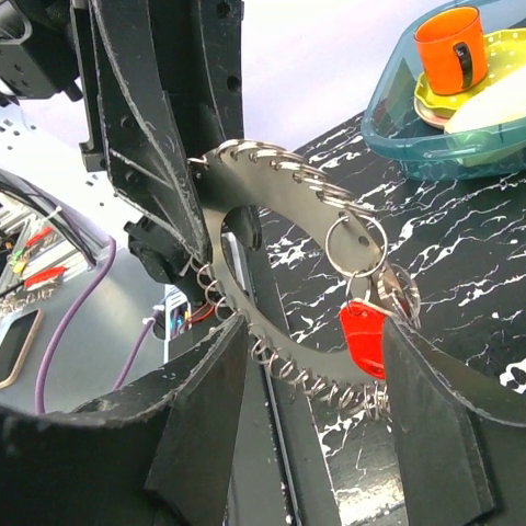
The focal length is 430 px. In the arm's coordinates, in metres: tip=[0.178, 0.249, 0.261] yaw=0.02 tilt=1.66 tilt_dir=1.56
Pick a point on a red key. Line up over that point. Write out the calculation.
Red key: at (364, 338)
Where the gripper would land: (454, 516)
Gap right in the picture ≈ 0.010 m (as if seen from straight overhead; perspective puts the point's pixel left of the landing spot)
Gap up in the picture ≈ 0.008 m
Picture right, in the arm's axes = (cos(yaw), sin(yaw)) = (cos(0.02), sin(0.02)) = (1.000, 0.020)
Picture up, in the arm's axes = (-sin(yaw), cos(yaw)) = (-0.020, 1.000)
Move = gap right × picture right + gap up × picture up = 0.010 × (1.000, 0.020) + 0.008 × (-0.020, 1.000) = (0.010, 0.008) m
Goal = tip + move = (0.178, 0.249) + (0.010, 0.008) = (0.188, 0.257) m
Length of the move = √(0.010² + 0.008²) = 0.013 m
Lined up to begin with (within 0.02 m)? 0.013 < 0.02, so yes
